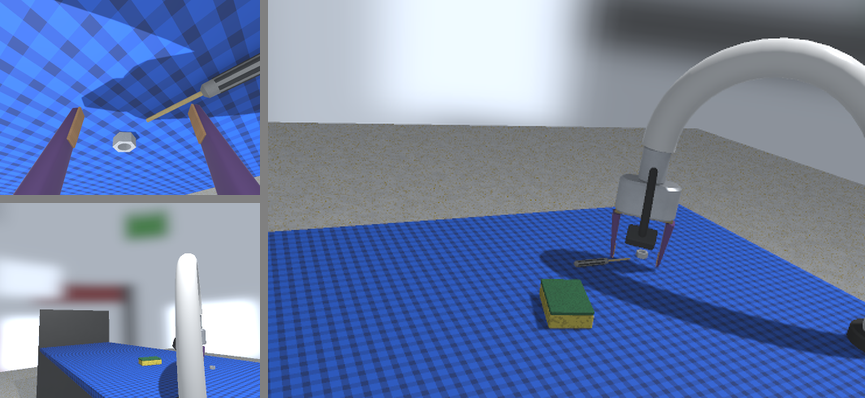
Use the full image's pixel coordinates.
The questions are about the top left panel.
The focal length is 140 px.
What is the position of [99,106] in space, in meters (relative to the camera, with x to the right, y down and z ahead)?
(-0.023, 0.007, 0.112)

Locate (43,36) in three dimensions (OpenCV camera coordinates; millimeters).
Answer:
(-45, -31, 78)

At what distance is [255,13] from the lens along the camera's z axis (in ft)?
0.227

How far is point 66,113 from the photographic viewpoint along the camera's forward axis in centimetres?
11.7

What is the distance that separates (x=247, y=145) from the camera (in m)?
0.157

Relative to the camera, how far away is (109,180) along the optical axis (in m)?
0.219

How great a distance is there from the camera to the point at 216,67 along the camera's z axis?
90 millimetres

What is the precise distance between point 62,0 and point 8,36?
3.6cm

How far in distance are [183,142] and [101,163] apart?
10.3 centimetres

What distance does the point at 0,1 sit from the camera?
68mm

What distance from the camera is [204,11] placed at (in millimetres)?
69

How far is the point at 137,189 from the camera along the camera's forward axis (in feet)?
0.840

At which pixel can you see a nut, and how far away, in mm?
(124, 139), 129 mm

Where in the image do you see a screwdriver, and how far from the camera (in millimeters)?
(249, 68), 80 millimeters

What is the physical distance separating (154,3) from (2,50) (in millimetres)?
84
